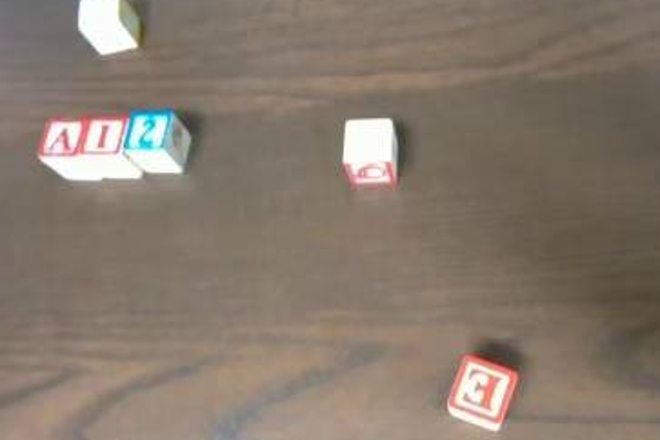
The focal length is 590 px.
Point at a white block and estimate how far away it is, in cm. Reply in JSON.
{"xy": [108, 19], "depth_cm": 42.5}
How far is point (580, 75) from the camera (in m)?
0.41
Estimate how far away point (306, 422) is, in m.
0.34
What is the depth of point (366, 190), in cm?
39.1
